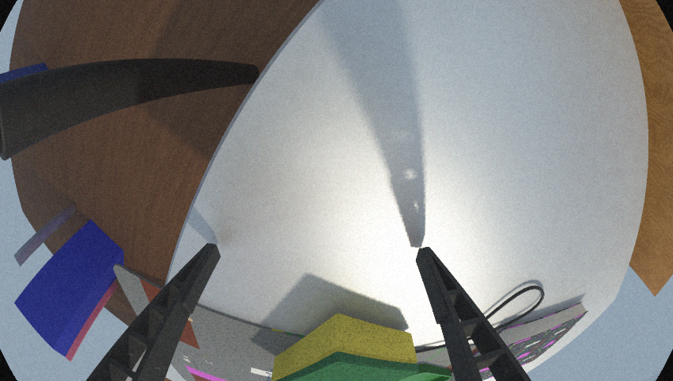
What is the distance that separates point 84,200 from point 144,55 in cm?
152.3

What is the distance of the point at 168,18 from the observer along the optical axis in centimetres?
69.0

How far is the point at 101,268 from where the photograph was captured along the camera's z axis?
111.3 cm

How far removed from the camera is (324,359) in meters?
0.10

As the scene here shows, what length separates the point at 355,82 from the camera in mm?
70

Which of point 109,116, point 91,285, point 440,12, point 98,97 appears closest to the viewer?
point 440,12

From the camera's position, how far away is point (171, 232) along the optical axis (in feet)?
4.14

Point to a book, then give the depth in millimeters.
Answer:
[533, 332], 144 millimeters

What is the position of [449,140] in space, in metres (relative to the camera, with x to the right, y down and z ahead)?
(0.043, -0.019, 0.079)

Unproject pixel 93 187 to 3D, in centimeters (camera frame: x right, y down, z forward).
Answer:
(-194.1, -2.2, 111.1)

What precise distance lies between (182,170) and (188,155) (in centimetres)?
10.1

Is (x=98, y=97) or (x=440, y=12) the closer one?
(x=440, y=12)

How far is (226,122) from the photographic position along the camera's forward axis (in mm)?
957

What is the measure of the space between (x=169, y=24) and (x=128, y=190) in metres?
1.08

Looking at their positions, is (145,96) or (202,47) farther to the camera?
(202,47)

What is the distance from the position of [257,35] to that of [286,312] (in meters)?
1.02

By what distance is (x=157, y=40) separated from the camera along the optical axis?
73.4 centimetres

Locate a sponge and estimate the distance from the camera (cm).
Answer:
(348, 353), 10.0 cm

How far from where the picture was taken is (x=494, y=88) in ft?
0.22
